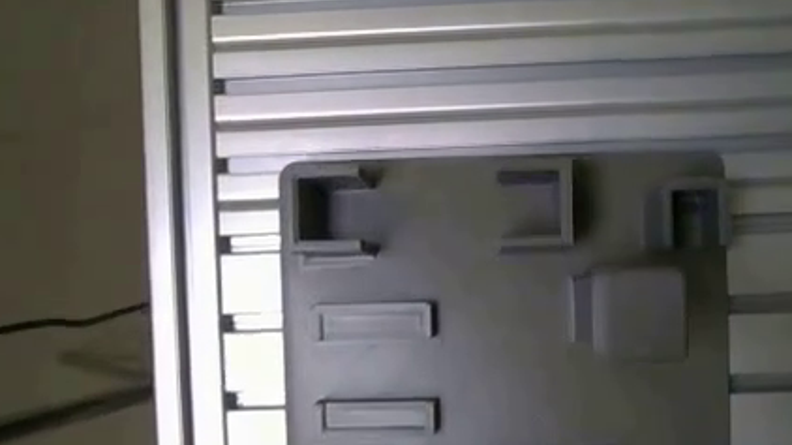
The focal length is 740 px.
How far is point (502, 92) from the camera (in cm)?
36.6
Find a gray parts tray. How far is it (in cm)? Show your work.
Pixel: (505, 323)
Edges: (288, 373), (728, 365)
Span in the image = √((728 - 288)² + (373 - 365)²) = 440 px
True span ≈ 21.5 cm
Distance = focal length · true span / span in the image = 740 · 21.5 / 440 = 36.2 cm
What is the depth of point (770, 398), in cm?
36.6
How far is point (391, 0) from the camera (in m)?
0.367
